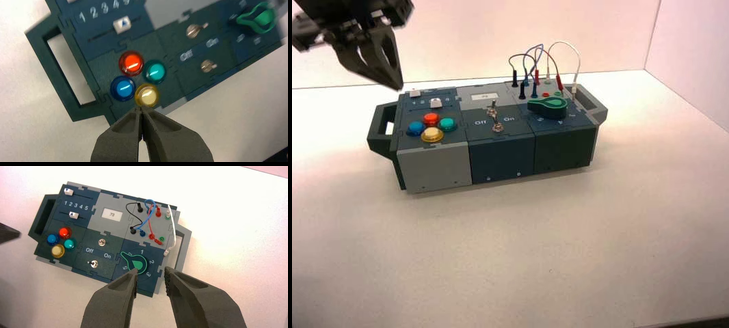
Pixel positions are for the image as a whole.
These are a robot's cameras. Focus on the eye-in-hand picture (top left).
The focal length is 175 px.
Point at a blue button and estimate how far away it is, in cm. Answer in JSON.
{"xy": [123, 88], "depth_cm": 21.4}
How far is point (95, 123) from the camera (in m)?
0.302
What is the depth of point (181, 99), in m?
0.243
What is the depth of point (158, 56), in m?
0.232
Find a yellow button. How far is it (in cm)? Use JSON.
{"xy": [146, 95], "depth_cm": 22.3}
